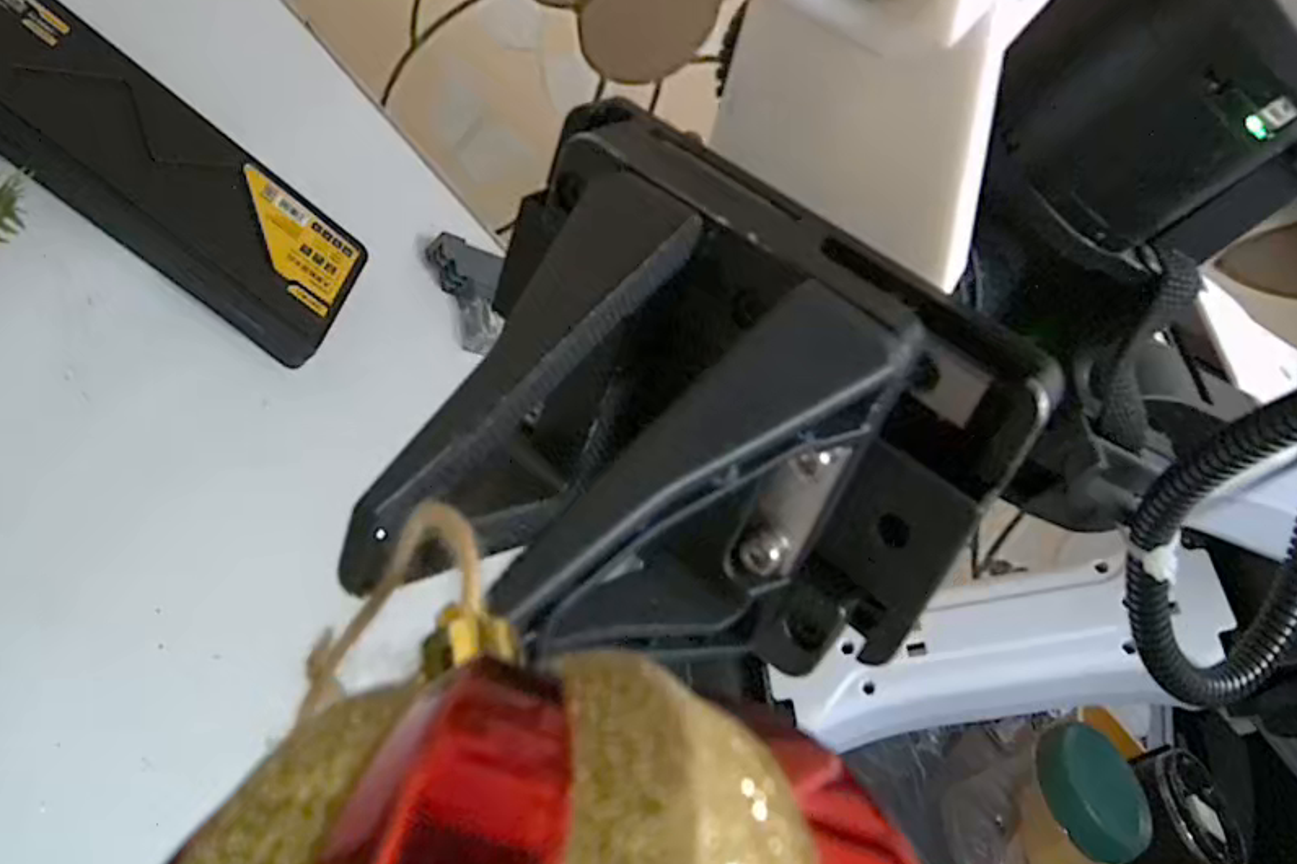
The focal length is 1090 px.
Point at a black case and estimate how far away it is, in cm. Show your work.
Location: (149, 160)
Edge pixels: (85, 217), (180, 97)
Size in the image = √((180 - 85)² + (217 - 97)²) = 153 px
Actual size ≈ 8.6 cm
Depth = focal length · actual size / size in the image = 1090 · 8.6 / 153 = 61.3 cm
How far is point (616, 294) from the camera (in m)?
0.17
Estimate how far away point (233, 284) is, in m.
0.58
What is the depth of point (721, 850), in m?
0.08
